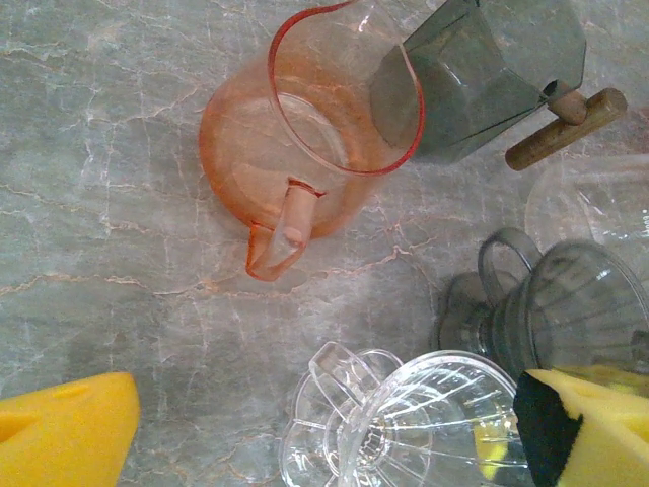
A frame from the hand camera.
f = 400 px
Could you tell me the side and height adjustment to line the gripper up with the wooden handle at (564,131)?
I'd say 15.6cm to the right and 2.6cm up.
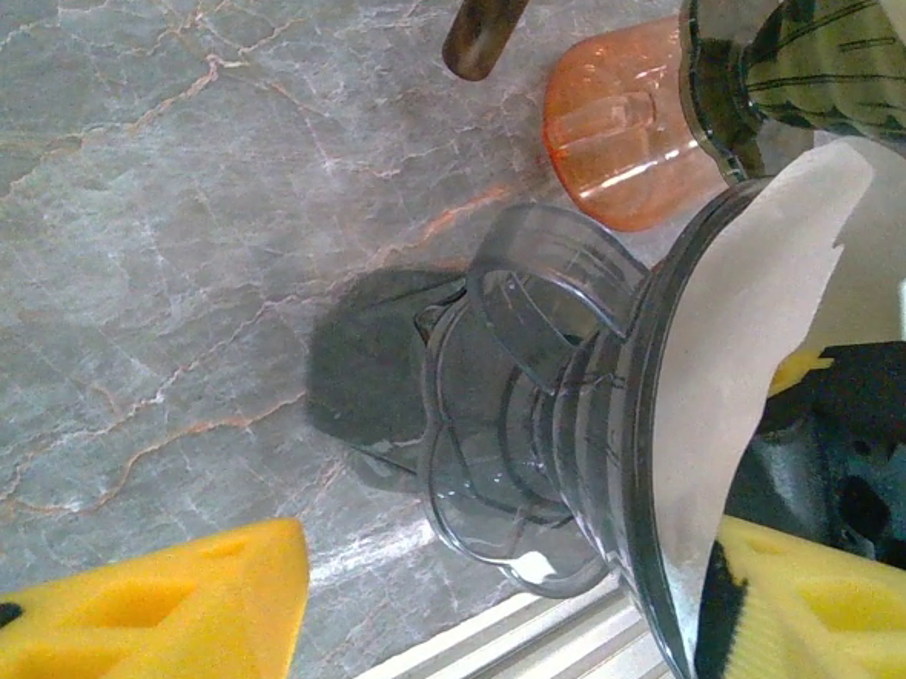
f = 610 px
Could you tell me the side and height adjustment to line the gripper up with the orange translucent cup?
I'd say 5.4cm to the right and 3.2cm up.
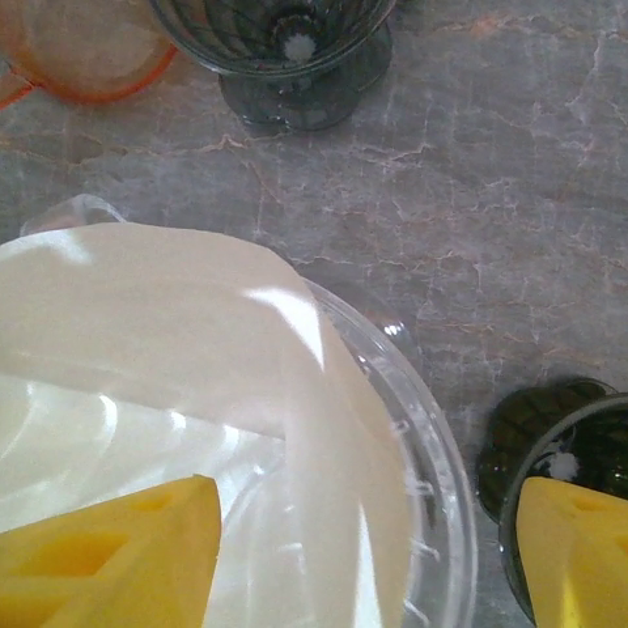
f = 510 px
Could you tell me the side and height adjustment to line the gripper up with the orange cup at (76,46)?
I'd say 16.0cm to the left and 8.1cm up.
